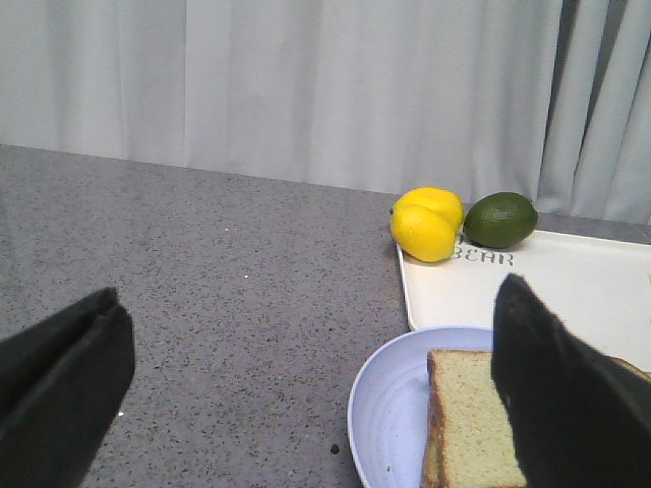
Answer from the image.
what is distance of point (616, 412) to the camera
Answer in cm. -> approximately 6.8 cm
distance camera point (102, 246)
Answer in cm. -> approximately 52.5 cm
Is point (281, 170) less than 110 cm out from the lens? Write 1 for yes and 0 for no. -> 1
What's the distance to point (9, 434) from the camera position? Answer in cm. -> approximately 6.3 cm
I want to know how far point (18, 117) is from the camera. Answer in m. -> approximately 0.732 m
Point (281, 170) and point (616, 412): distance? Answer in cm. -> approximately 69.5 cm
